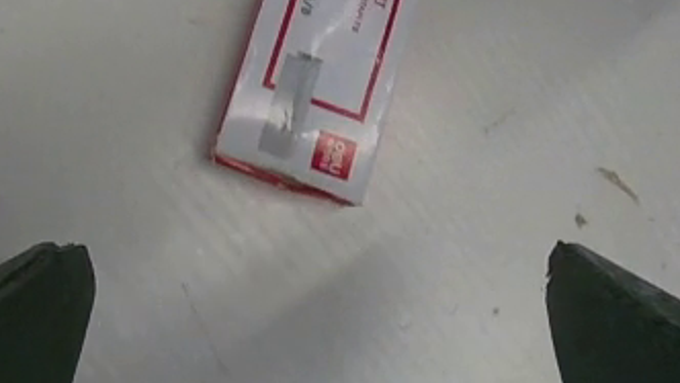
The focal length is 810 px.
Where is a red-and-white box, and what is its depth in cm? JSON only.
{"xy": [314, 87], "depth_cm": 20.5}
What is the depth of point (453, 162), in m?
0.216
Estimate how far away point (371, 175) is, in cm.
21.1
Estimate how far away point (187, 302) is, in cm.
19.7
